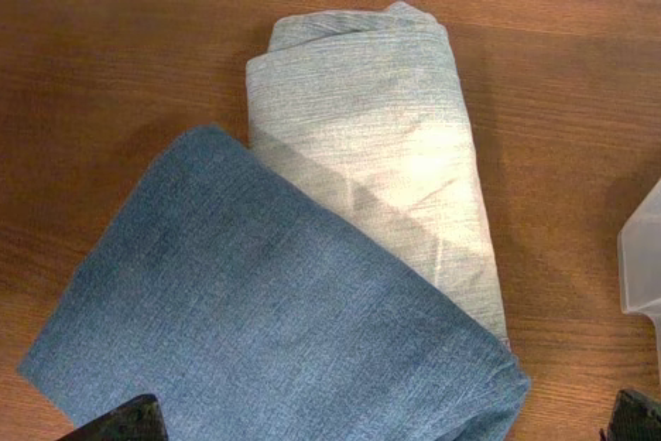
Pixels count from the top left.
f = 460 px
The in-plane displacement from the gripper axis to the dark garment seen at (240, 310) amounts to 8 centimetres left and 5 centimetres down.
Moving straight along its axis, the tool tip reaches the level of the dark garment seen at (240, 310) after 13 centimetres.
